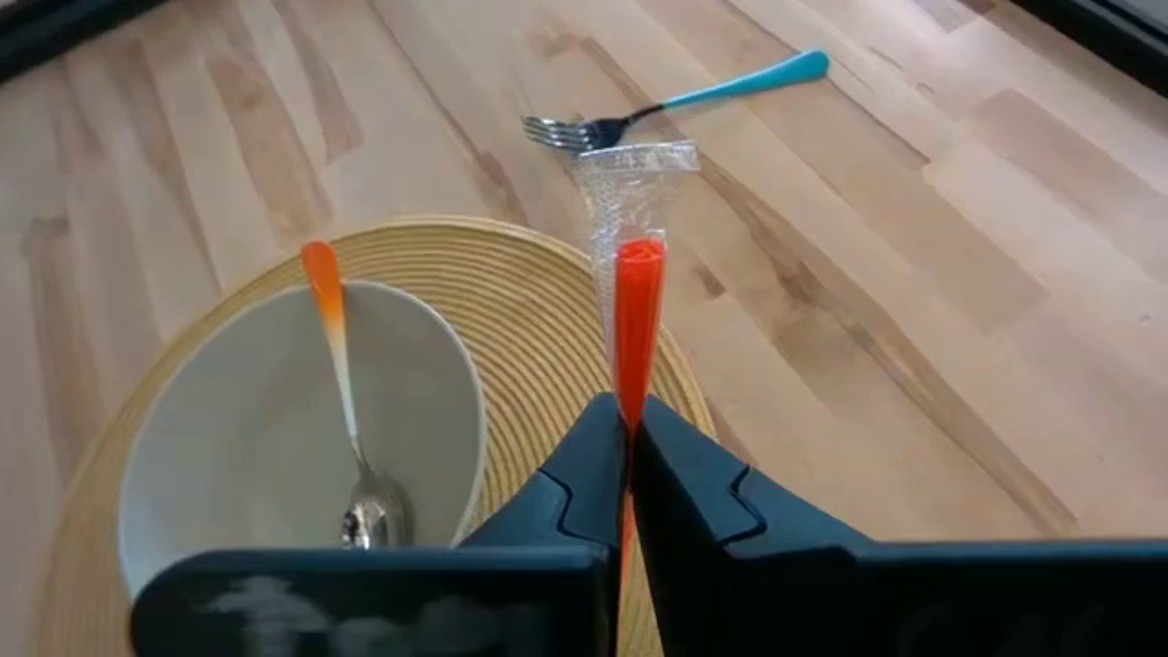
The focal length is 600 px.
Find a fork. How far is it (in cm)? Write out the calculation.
Location: (590, 135)
Edges: (532, 140), (825, 72)
Apparent size = √((825 - 532)² + (140 - 72)²) = 301 px
Actual size ≈ 19.4 cm
Depth = focal length · actual size / apparent size = 600 · 19.4 / 301 = 38.7 cm
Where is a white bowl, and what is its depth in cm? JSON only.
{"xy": [241, 471], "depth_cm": 30.5}
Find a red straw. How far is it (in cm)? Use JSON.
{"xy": [643, 252], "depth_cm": 9.2}
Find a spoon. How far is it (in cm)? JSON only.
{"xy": [375, 522], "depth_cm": 28.6}
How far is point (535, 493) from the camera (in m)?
0.069
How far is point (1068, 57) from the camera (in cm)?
35.6
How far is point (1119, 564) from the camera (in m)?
0.035
